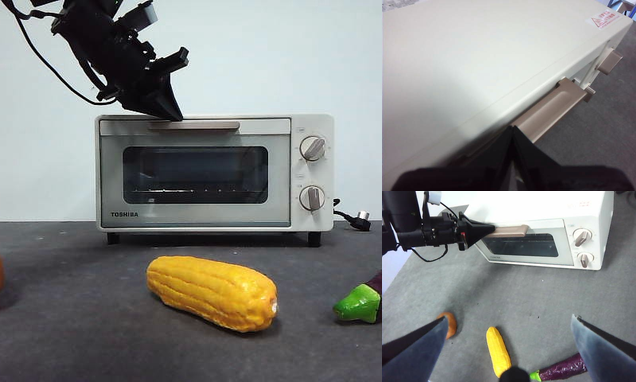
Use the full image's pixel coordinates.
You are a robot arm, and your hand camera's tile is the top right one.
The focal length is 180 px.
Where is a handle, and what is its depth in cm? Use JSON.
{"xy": [548, 111], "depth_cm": 15.1}
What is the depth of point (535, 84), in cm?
15.0
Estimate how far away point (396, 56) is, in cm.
15.3
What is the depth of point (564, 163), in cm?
31.6
